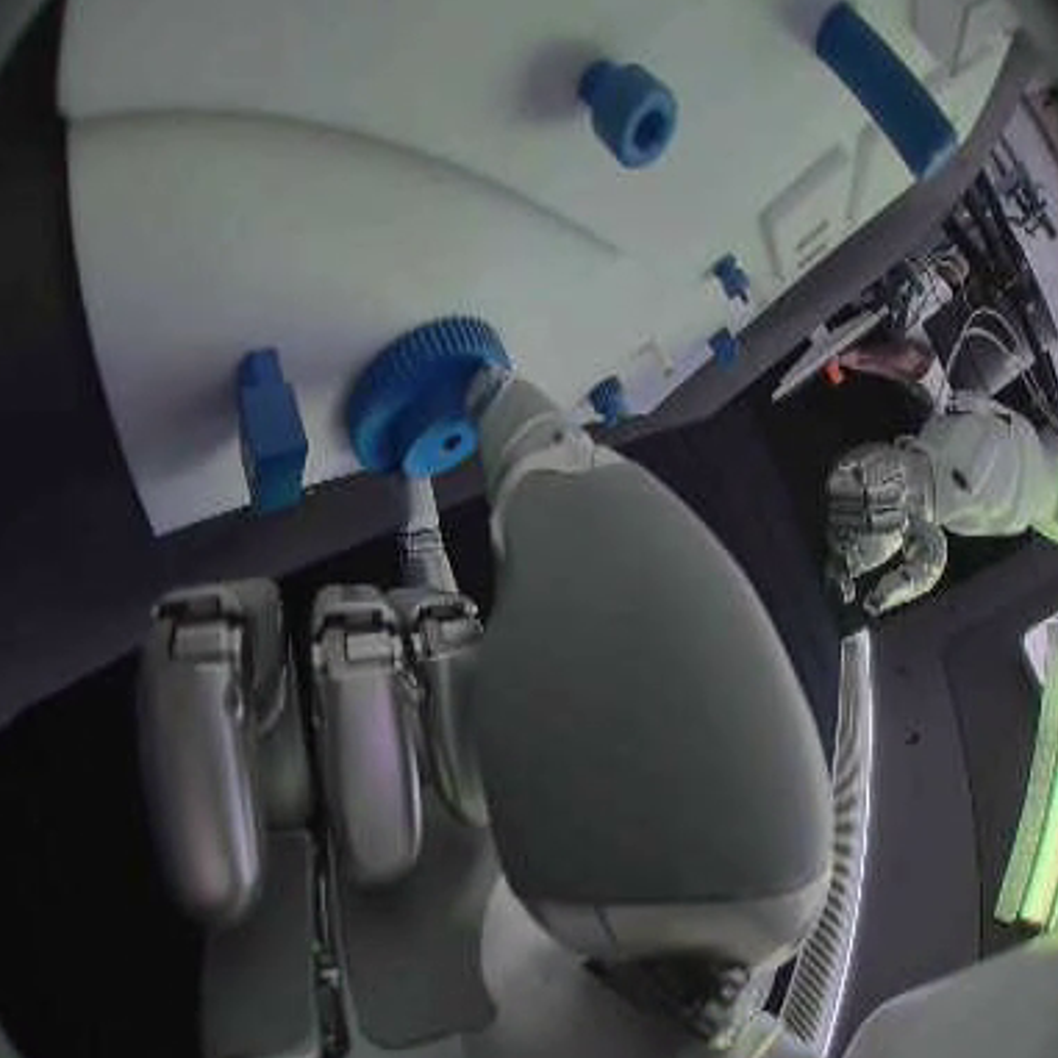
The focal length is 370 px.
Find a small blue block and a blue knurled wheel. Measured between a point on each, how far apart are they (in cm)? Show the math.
Small blue block: pixel (276, 445), depth: about 7.0 cm
Blue knurled wheel: pixel (409, 409), depth: about 11.1 cm
Difference in the image plane: about 2.5 cm
Depth difference = 11.1 - 7.0 = 4.1 cm
Distance = sqrt(difference in the image plane^2 + depth difference^2) = sqrt(2.5^2 + 4.1^2) = 4.8 cm
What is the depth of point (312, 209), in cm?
5.4
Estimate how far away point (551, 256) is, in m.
0.103
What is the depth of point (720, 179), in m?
0.097
